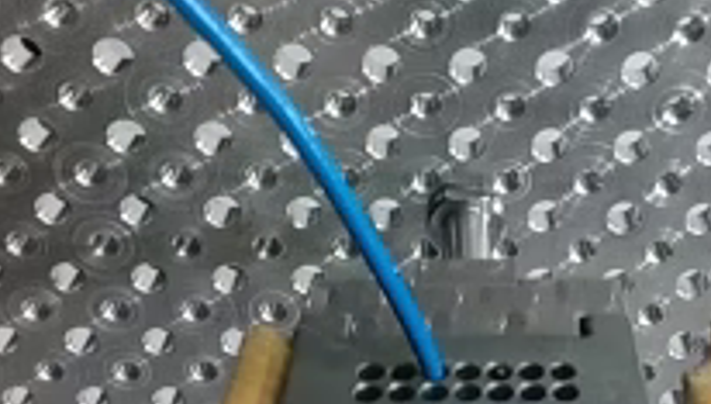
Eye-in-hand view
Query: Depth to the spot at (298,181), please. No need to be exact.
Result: approximately 26 cm
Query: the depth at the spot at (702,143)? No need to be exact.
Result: approximately 24 cm
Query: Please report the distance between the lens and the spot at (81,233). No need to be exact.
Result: approximately 27 cm
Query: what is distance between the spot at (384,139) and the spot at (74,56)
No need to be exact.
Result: approximately 7 cm
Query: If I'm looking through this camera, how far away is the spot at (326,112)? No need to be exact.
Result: approximately 25 cm
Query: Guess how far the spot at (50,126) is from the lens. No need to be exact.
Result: approximately 26 cm
